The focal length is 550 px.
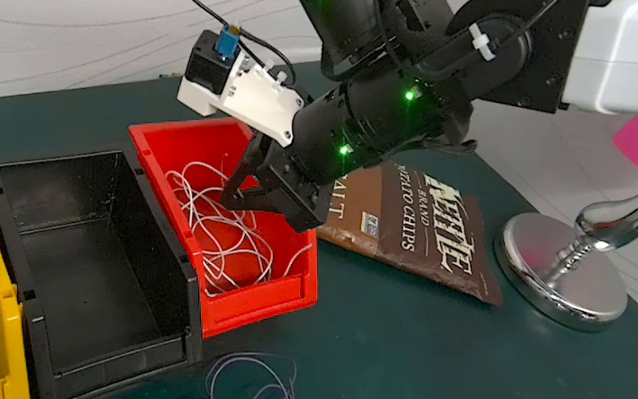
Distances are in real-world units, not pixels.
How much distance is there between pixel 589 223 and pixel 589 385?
0.16m

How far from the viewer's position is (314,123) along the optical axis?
40.3 centimetres

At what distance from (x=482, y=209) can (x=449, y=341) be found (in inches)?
9.14

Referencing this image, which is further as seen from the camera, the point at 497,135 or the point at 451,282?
the point at 497,135

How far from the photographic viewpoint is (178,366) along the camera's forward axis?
380 millimetres

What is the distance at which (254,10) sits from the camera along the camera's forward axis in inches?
29.13

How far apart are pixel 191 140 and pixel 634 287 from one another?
23.51 inches

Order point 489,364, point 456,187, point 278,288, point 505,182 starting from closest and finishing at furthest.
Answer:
point 278,288, point 489,364, point 456,187, point 505,182

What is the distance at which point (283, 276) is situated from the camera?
46.0 centimetres

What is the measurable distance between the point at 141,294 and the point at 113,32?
0.32 meters

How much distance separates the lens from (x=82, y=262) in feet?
1.44

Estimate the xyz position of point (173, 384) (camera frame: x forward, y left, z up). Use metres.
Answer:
(0.405, 0.112, -0.133)

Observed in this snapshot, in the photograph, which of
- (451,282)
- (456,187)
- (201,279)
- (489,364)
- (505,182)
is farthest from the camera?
(505,182)

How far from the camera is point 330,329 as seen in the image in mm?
505

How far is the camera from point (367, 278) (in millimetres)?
572

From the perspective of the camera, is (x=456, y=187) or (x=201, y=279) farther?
(x=456, y=187)

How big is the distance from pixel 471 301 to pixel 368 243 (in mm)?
126

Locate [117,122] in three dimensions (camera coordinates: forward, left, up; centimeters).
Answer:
(58.4, 22.4, 7.9)

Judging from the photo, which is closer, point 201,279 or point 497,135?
point 201,279

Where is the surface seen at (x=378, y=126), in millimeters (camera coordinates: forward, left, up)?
(379, -35, 44)

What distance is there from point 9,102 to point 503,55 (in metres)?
0.47

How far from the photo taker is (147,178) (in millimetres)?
426

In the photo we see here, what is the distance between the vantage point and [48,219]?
1.445 ft
